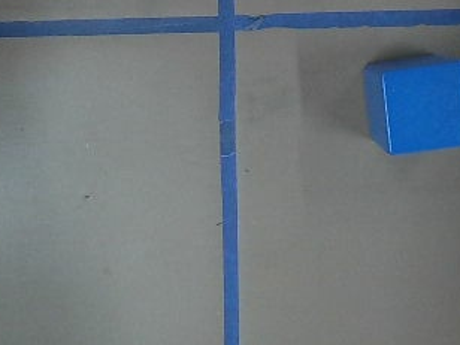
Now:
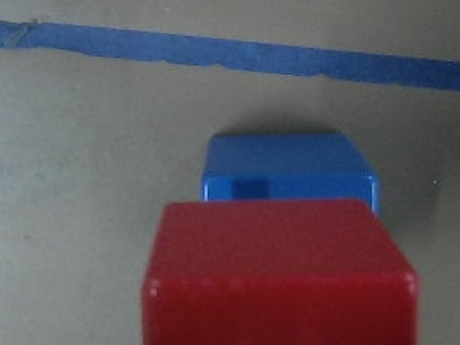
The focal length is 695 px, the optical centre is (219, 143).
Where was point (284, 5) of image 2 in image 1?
out of view
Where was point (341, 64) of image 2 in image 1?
[431, 17]
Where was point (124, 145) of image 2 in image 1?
[318, 76]
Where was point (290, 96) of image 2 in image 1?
[405, 38]
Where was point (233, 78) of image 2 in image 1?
[374, 32]
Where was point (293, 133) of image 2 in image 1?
[409, 58]
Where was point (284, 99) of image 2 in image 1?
[402, 40]
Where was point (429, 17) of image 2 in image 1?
out of view
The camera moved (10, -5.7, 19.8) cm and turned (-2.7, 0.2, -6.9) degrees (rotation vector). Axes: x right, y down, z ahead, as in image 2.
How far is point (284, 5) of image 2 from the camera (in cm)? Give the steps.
In image 1: out of view, so can't triangulate
Depth by eye ~ 22.9 cm
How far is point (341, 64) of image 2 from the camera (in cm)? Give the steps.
In image 1: (431, 17)
Lens distortion: small
With the camera's turn undone = (431, 17) rotated by (2.7, -0.2, 6.9) degrees = (446, 10)
Shift in x = 446 - 341 = 105 px
Pixels from centre = 446 - 219 = 227 px
Depth = (focal length * move right - pixels from centre * move ahead) / shift = (695 * 10 - 227 * 19.8) / 105 = (6950 - 4494.6) / 105 = 2455.4 / 105 = 23.4 cm
